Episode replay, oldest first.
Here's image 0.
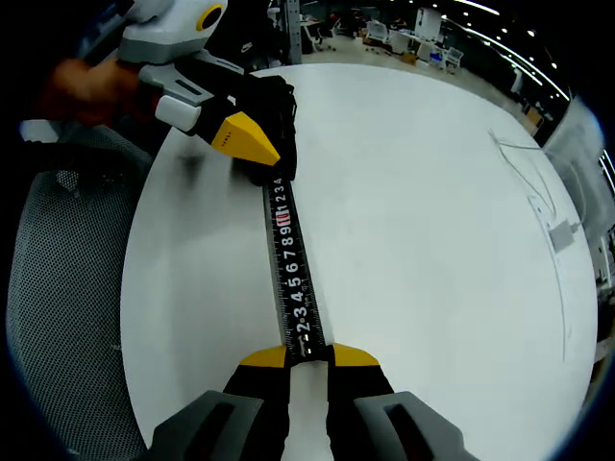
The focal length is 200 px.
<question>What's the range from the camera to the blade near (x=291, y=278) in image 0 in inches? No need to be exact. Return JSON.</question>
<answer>{"result_in": 5}</answer>
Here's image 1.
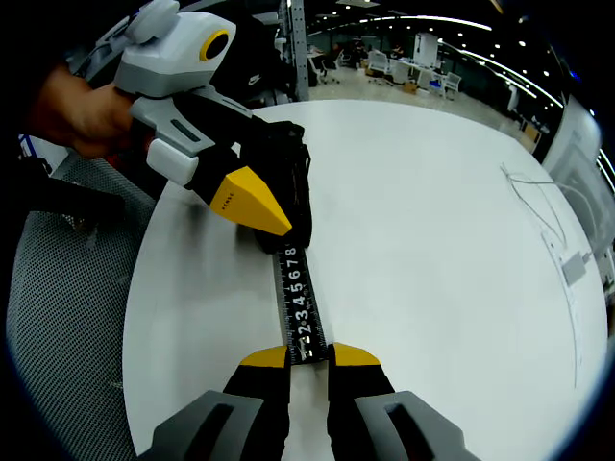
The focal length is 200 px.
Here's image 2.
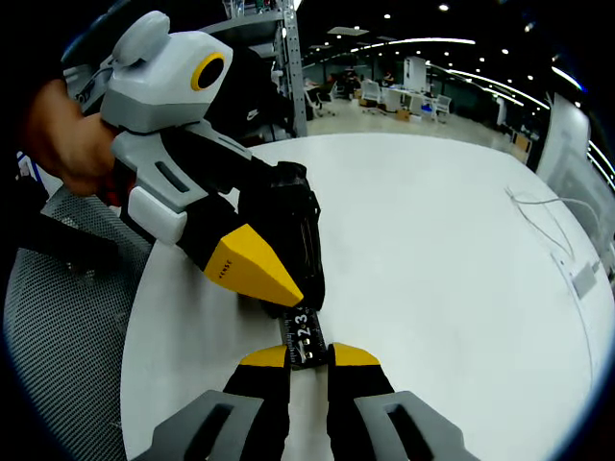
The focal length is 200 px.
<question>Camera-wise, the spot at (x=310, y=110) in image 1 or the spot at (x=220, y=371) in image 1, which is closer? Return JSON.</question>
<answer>{"result": "spot at (x=220, y=371) in image 1"}</answer>
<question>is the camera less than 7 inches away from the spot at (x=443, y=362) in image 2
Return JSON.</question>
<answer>{"result": true}</answer>
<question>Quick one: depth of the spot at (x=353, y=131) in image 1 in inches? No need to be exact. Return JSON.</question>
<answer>{"result_in": 10}</answer>
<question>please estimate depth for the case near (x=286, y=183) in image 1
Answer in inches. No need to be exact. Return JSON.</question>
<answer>{"result_in": 6}</answer>
